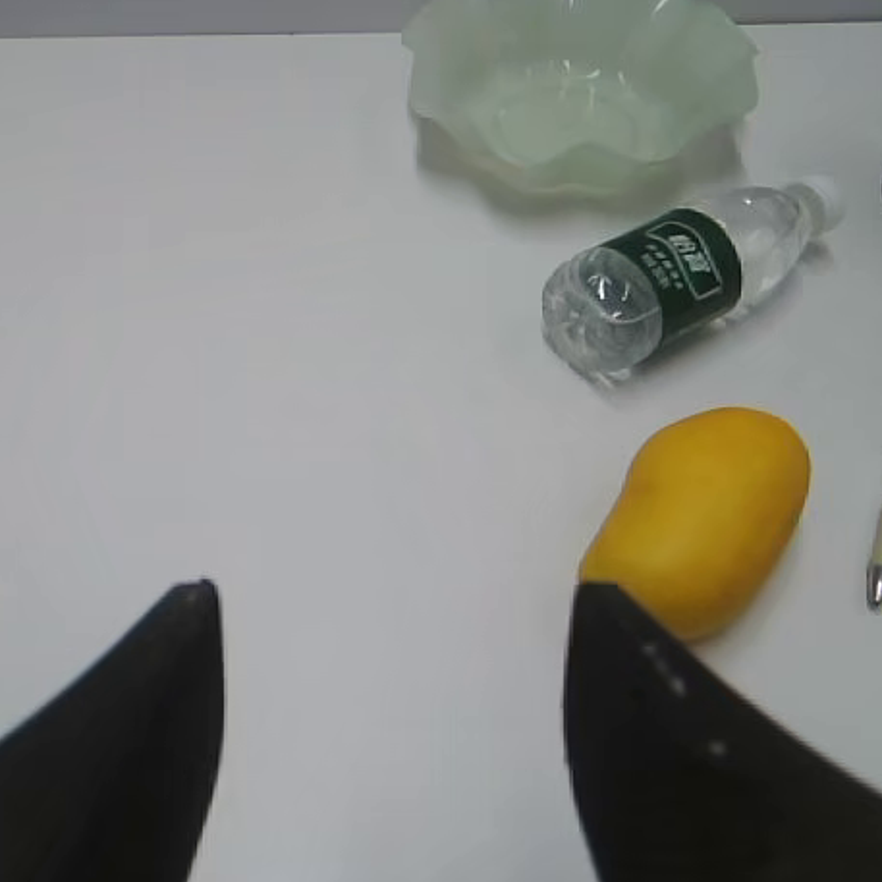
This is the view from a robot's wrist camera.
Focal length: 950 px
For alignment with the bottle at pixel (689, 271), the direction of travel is right.
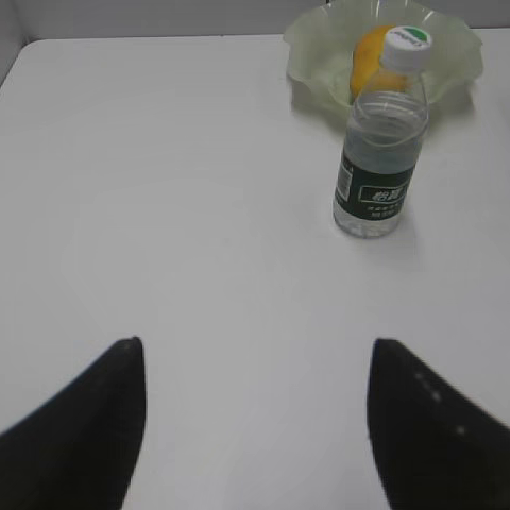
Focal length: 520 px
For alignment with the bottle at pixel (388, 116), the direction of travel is right.
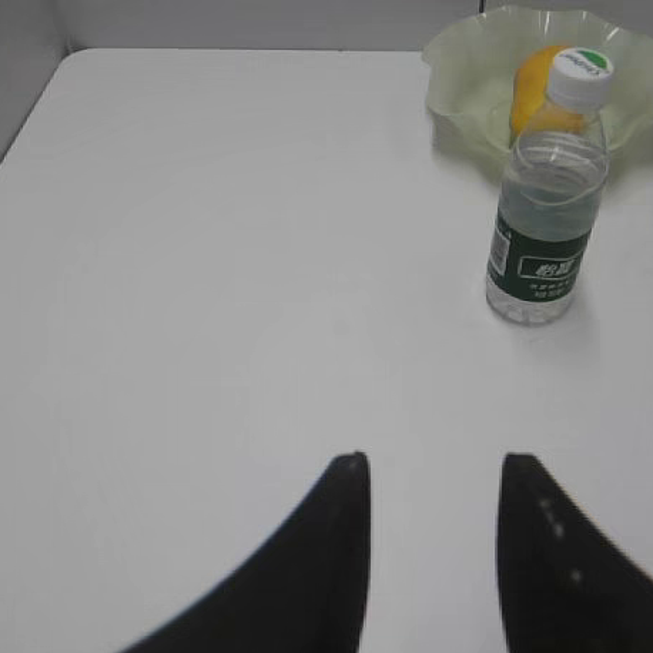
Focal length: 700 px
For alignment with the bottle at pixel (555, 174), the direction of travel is right.
